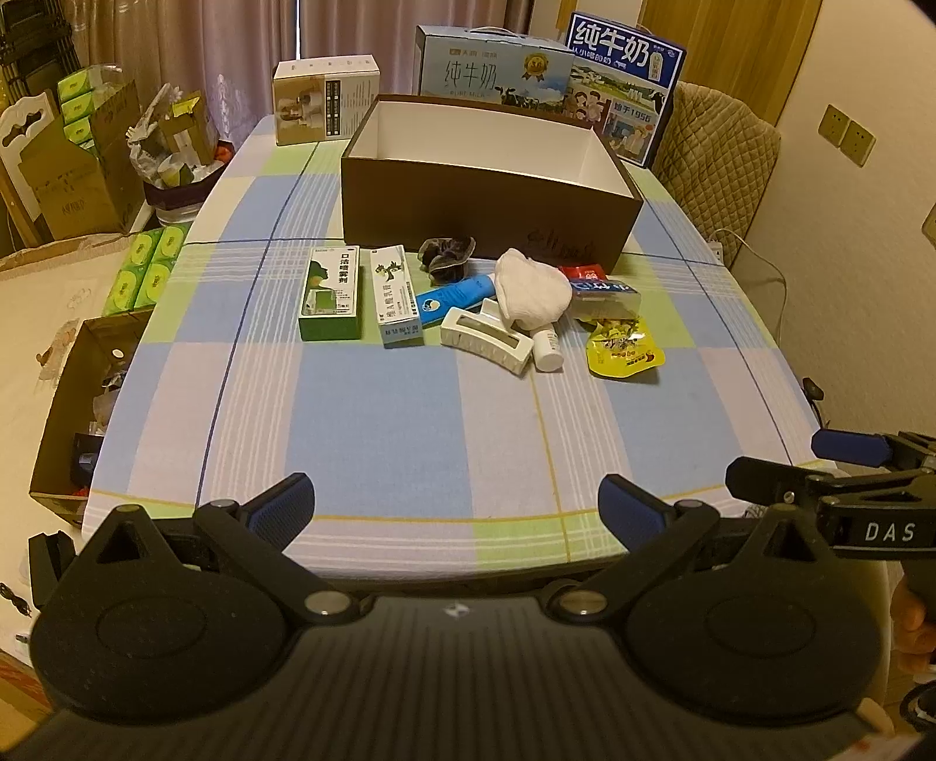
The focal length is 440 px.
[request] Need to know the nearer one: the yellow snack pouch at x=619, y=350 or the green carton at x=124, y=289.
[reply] The yellow snack pouch.
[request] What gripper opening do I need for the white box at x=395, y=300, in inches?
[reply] 1.5 in.
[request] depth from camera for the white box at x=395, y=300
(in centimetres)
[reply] 41.0 cm.
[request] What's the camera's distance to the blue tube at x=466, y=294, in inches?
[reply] 17.7 in.
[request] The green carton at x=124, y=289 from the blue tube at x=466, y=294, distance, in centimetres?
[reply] 69.5 cm.
